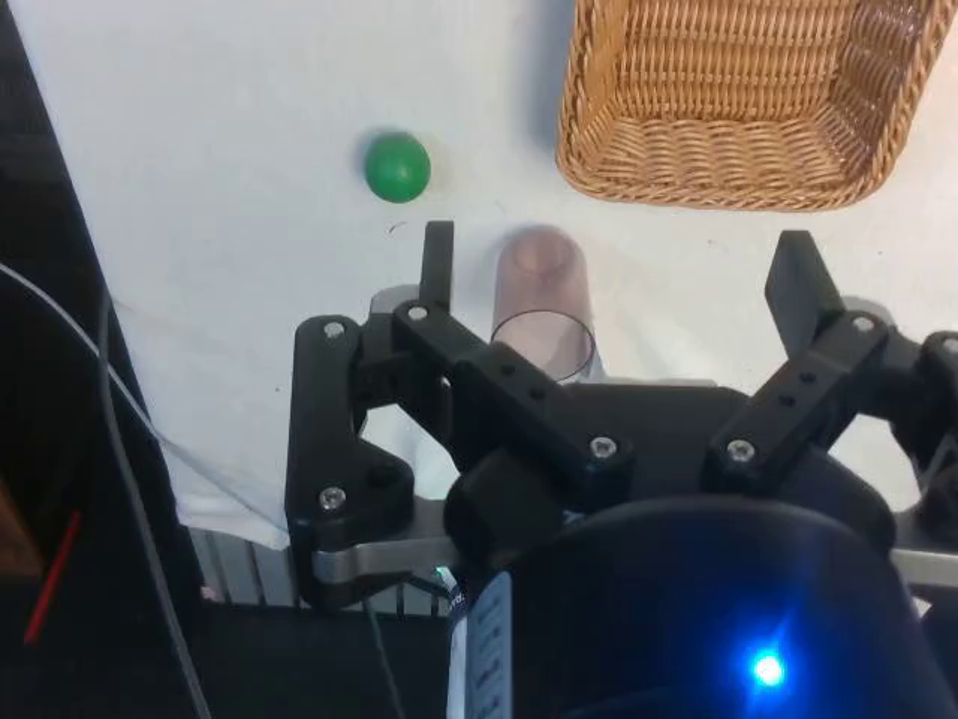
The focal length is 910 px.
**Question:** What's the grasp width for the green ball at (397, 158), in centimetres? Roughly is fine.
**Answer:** Something like 4 cm.

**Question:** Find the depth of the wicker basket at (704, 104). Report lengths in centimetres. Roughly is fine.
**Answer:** The wicker basket at (704, 104) sits about 56 cm away.

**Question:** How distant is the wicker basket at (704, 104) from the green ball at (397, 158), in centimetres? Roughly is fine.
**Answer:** Around 19 cm.

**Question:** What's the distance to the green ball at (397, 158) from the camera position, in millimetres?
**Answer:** It's roughly 576 mm from the lens.

